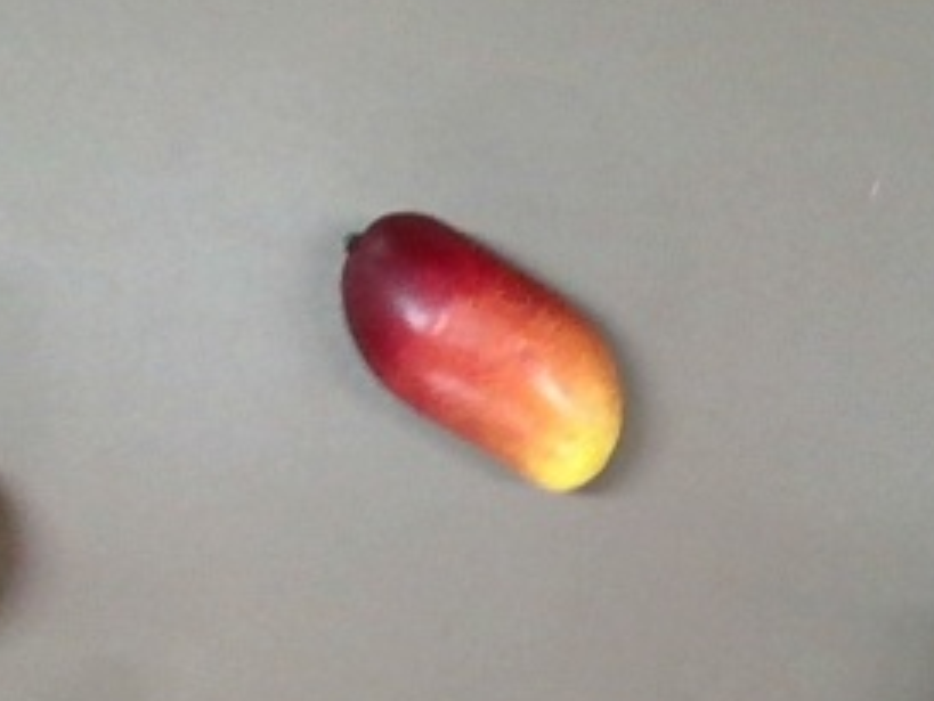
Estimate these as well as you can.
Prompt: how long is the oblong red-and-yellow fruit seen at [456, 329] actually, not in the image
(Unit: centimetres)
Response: Best guess, 12 centimetres.

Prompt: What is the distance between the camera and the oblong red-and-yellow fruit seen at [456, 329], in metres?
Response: About 0.46 metres.

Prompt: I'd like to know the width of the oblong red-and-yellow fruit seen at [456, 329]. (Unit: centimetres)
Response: Something like 6 centimetres.

